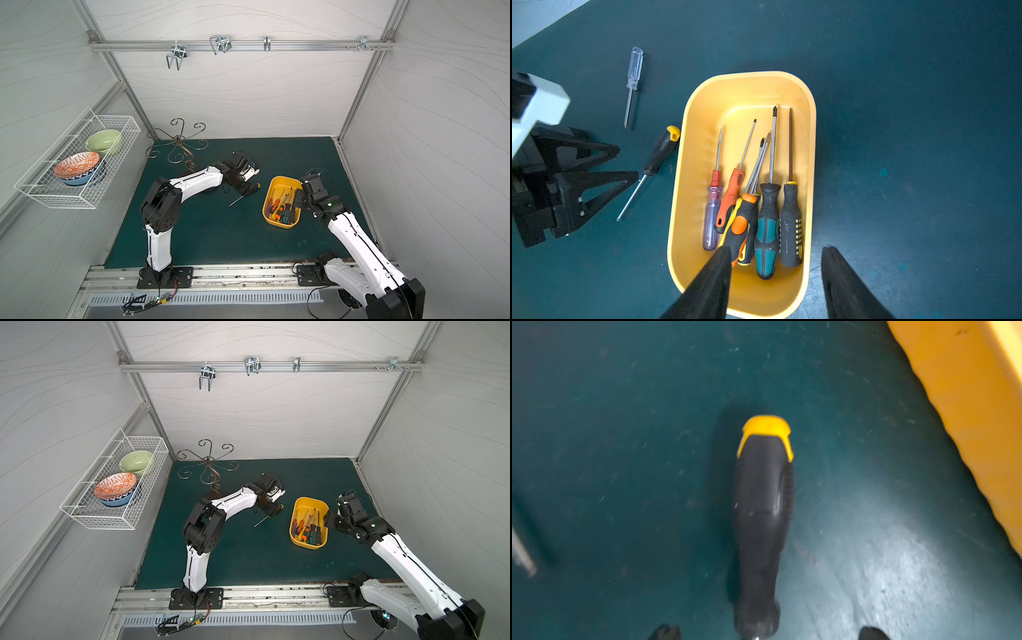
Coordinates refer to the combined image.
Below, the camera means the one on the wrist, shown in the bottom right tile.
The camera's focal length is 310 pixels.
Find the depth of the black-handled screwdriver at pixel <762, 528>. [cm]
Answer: 12.6
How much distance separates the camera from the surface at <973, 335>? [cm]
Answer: 9.4
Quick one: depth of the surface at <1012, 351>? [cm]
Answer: 8.3
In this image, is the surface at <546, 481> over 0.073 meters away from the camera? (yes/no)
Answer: Yes
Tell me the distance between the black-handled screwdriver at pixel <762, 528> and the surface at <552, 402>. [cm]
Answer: 10.9
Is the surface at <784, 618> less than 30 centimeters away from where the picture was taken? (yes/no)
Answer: Yes
